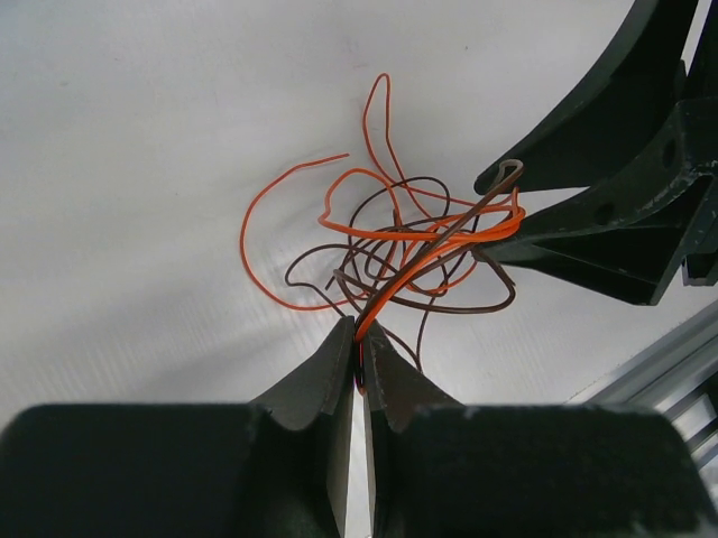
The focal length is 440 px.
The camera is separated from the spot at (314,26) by 11.1 in.
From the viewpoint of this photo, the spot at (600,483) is 1.2 in away.
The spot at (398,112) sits 11.5 in from the camera.
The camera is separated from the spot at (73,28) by 9.4 in.
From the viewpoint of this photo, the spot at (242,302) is 9.9 in away.
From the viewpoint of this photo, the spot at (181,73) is 10.0 in away.
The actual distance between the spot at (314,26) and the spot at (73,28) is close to 5.4 in.
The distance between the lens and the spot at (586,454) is 1.2 in.
